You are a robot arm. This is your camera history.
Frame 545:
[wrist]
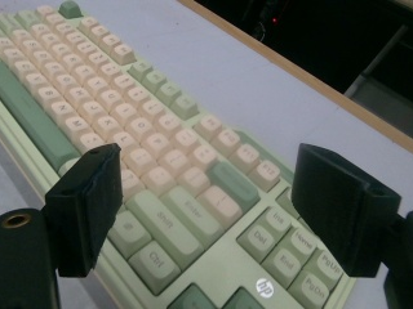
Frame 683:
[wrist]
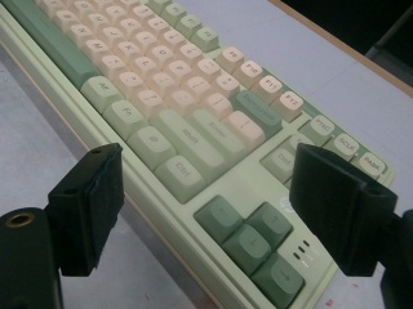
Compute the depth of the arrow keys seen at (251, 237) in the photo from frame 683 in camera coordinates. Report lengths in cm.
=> 13.1 centimetres or so.
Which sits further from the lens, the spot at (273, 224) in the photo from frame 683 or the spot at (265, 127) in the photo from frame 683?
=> It's the spot at (265, 127) in the photo from frame 683.
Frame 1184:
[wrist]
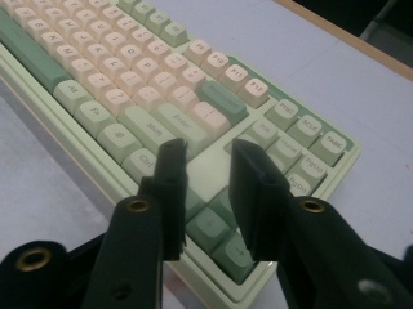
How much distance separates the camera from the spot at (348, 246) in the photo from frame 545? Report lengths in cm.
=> About 7.8 centimetres.
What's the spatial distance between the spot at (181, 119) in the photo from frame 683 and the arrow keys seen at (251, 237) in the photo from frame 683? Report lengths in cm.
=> Just about 7.6 centimetres.
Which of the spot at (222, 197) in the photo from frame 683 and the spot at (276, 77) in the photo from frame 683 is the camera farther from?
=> The spot at (276, 77) in the photo from frame 683 is further.
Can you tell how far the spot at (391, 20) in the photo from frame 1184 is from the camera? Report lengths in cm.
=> Roughly 137.5 centimetres.
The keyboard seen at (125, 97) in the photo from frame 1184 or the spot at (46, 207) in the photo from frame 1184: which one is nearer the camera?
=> Closer: the spot at (46, 207) in the photo from frame 1184
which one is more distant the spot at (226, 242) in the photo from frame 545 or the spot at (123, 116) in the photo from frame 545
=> That would be the spot at (123, 116) in the photo from frame 545.
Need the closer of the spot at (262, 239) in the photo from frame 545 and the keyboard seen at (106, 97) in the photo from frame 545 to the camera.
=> It's the spot at (262, 239) in the photo from frame 545.
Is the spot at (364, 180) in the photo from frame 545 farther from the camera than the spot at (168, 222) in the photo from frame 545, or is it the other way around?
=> The spot at (168, 222) in the photo from frame 545 is deeper.
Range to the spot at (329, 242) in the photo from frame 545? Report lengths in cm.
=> 8.5 centimetres from the camera.
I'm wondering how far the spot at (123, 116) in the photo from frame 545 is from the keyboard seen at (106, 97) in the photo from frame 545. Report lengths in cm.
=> Estimated: 2.5 centimetres.
